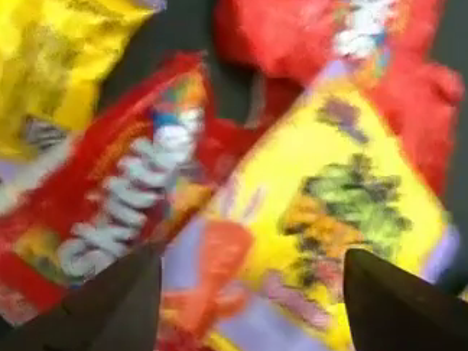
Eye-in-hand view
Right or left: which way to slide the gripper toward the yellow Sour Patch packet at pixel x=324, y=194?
Pretty sure it's right.
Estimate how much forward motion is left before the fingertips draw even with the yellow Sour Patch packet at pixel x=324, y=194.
0.9 inches from the fingertips.
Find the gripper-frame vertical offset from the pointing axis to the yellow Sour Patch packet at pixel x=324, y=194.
Roughly 0.3 inches up.
